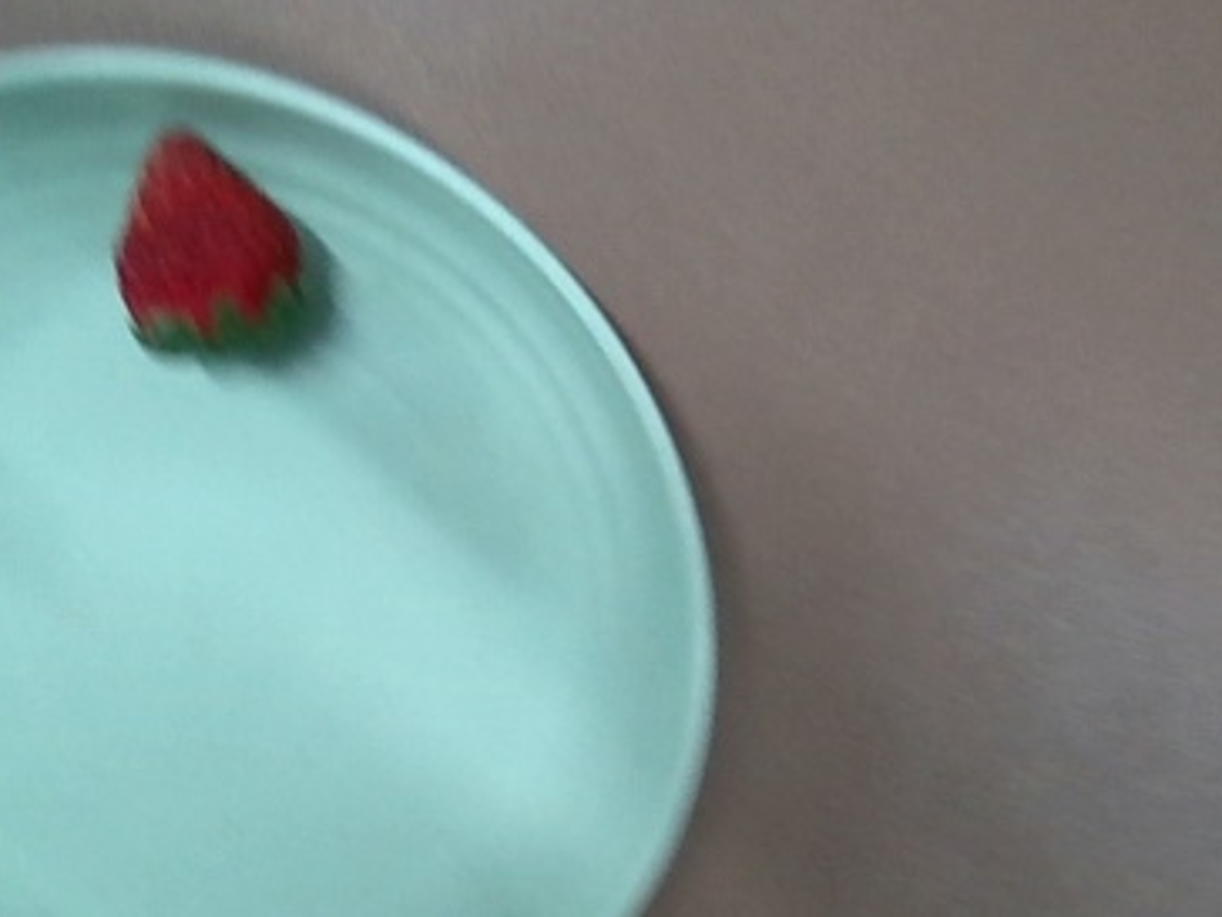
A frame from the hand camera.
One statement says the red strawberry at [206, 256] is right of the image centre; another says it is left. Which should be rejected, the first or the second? The first
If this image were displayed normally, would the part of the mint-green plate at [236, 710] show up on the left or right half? Left
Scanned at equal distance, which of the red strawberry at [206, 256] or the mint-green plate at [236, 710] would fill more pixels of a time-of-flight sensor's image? The mint-green plate
